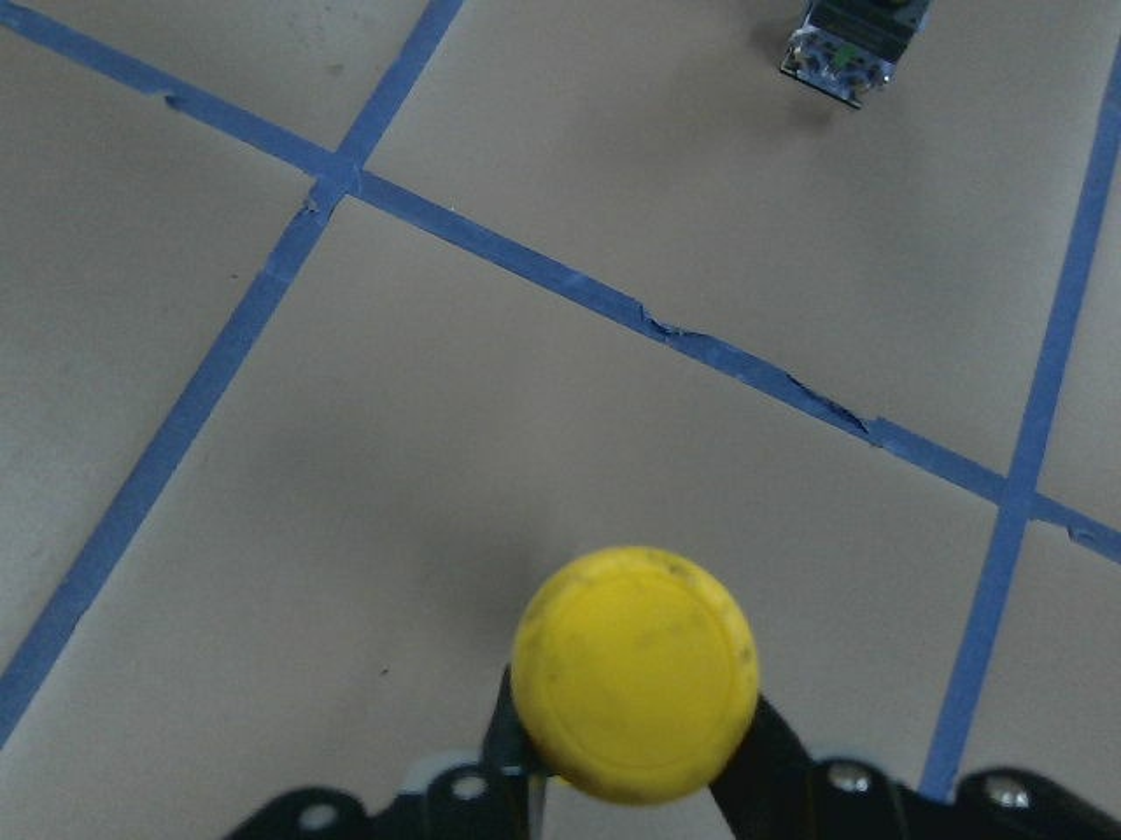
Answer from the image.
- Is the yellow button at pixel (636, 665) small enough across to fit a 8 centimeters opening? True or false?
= True.
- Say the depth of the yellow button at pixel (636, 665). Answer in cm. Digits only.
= 12.9
